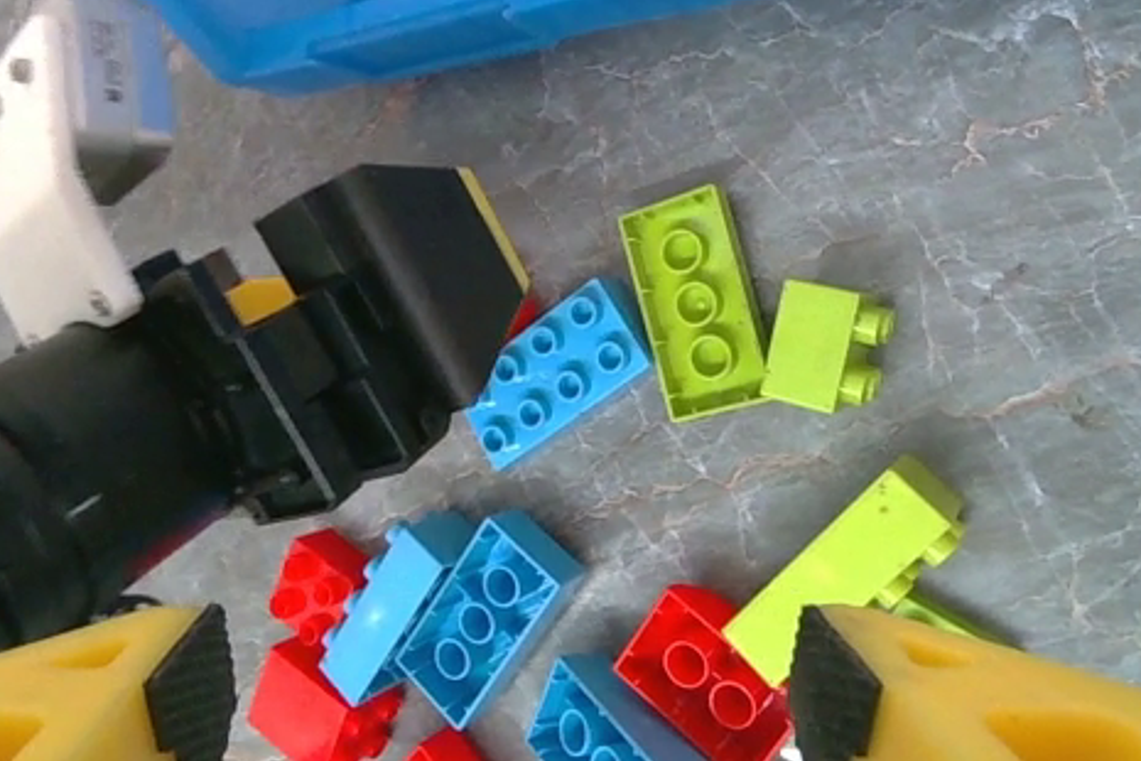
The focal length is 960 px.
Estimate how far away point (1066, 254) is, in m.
0.242
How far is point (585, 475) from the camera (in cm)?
31.0
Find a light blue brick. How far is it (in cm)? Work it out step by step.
Position in the image: (514, 578)
Endpoints: (442, 584), (530, 650)
Size in pixels = sqrt((530 - 442)^2 + (650 - 584)^2) = 110 px
True size: about 3.5 cm
Depth = focal length * true size / size in pixels = 960 * 3.5 / 110 = 30.5 cm
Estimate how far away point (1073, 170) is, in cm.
24.2
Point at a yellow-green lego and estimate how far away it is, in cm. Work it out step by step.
Position in the image: (683, 251)
Endpoints: (669, 198), (727, 409)
Size in pixels = sqrt((727 - 669)^2 + (409 - 198)^2) = 219 px
True size: about 6.4 cm
Depth = focal length * true size / size in pixels = 960 * 6.4 / 219 = 28.1 cm
